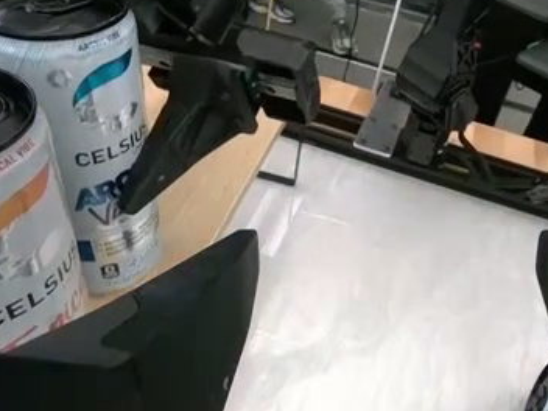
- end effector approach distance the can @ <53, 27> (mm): 84
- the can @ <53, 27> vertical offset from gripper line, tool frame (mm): up by 40
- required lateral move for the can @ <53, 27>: left
